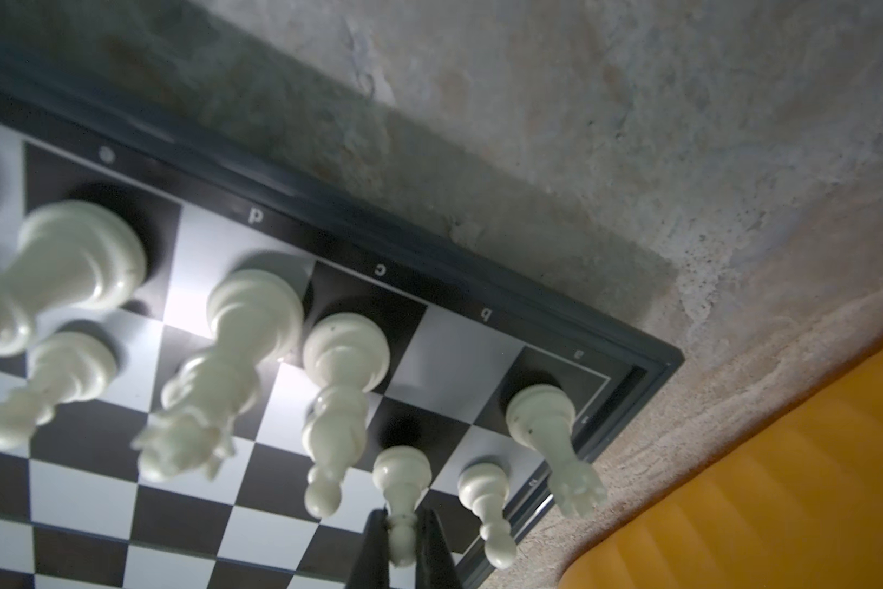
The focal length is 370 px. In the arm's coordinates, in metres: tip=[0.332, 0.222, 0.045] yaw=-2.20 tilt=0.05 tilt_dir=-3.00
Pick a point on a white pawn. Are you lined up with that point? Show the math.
White pawn: pixel (401, 470)
Where the gripper would land: (395, 467)
Gap right in the picture ≈ 0.002 m
Gap up in the picture ≈ 0.009 m
Picture right, in the arm's axes = (cos(yaw), sin(yaw)) = (cos(-2.20), sin(-2.20)) = (-0.589, -0.808)
Picture up, in the arm's axes = (-sin(yaw), cos(yaw)) = (0.808, -0.589)
Move = gap right × picture right + gap up × picture up = 0.002 × (-0.589, -0.808) + 0.009 × (0.808, -0.589) = (0.006, -0.007) m
Target = tip + move = (0.332, 0.222) + (0.006, -0.007) = (0.338, 0.215) m
Length of the move = √(0.006² + (-0.007)²) = 0.009 m
Lined up (within 0.02 m)? 0.009 < 0.02, so yes
